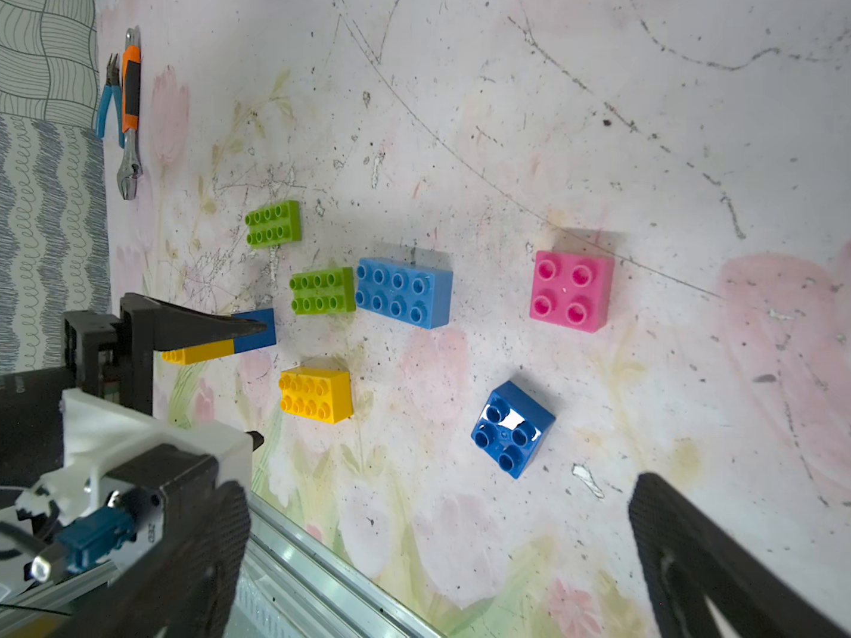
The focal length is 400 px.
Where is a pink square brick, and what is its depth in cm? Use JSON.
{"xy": [572, 279], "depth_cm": 18.0}
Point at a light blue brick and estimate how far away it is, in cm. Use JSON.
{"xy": [401, 291], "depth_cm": 24.8}
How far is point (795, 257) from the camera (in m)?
0.153
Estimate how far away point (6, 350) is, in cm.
58.3
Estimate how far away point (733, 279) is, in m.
0.165
